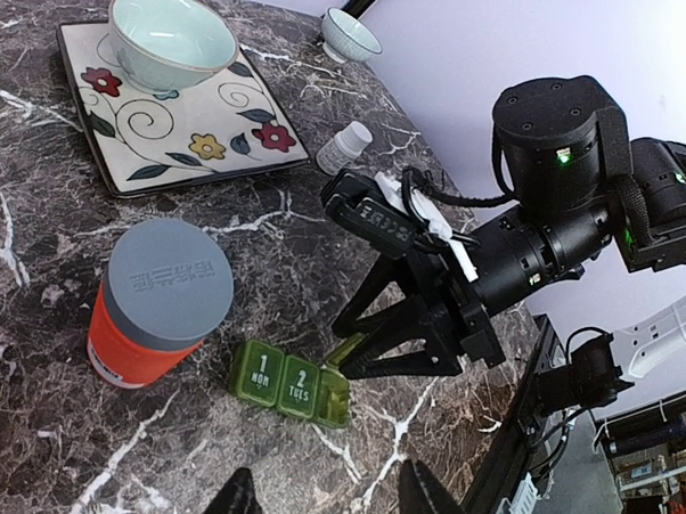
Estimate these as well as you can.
[request] If a tool must reach the bottle located at (344, 148) from the side facing the flowered tile located at (212, 131), is that right or left, from the camera's view?
[reply] left
[request] If the camera panned right, would the flowered tile located at (212, 131)'s distance from the centre of the view grow?
[reply] yes
